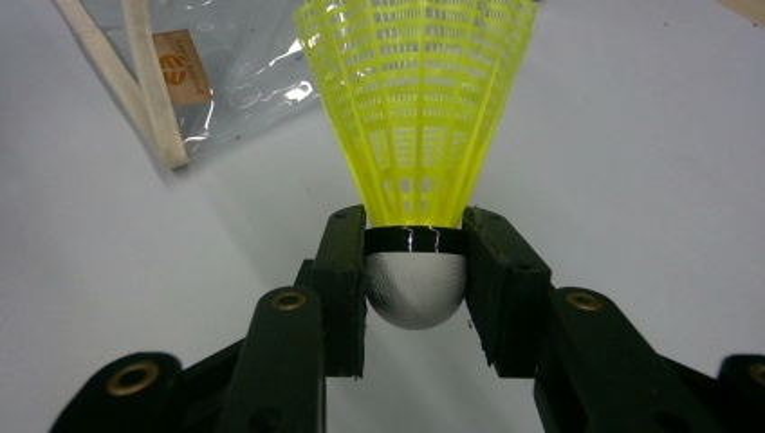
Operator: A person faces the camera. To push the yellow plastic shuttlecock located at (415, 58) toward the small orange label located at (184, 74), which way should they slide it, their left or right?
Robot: right
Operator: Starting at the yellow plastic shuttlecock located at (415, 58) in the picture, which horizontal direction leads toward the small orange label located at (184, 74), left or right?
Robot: left
